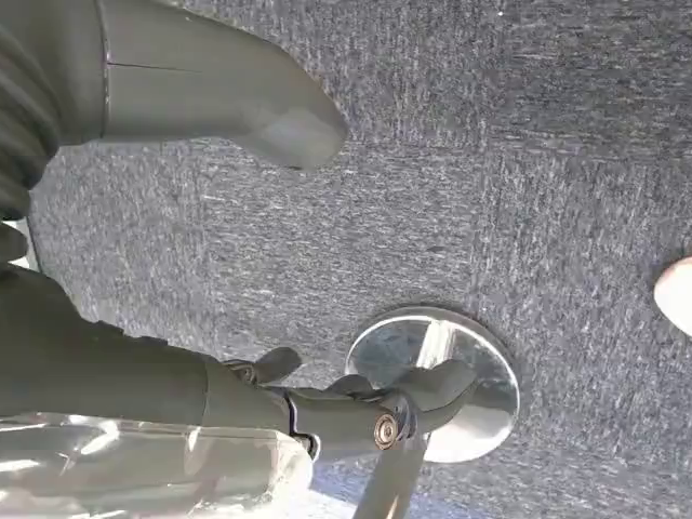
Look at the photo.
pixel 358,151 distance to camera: 0.703m
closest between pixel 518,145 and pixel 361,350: Pixel 518,145
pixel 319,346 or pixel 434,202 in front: Pixel 434,202
